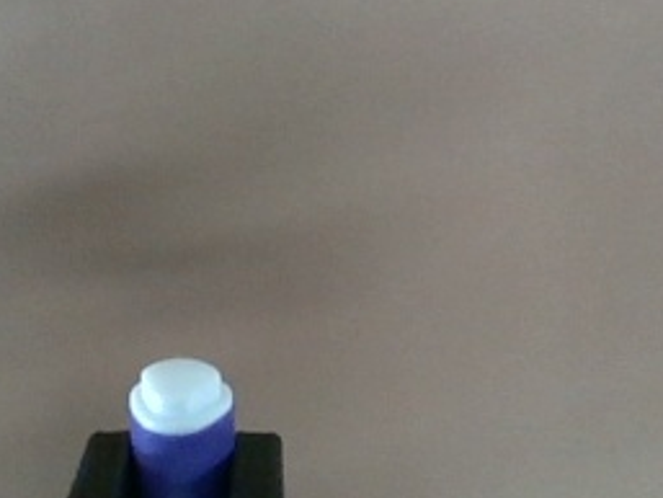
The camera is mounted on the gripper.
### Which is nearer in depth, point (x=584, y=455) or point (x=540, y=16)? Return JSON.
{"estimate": "point (x=540, y=16)"}

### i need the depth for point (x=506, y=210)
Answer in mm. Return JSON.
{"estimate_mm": 299}

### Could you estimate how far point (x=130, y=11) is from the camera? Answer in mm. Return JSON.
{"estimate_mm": 251}

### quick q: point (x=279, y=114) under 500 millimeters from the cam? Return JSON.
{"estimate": true}

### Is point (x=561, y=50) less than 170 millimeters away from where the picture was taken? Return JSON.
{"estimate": false}

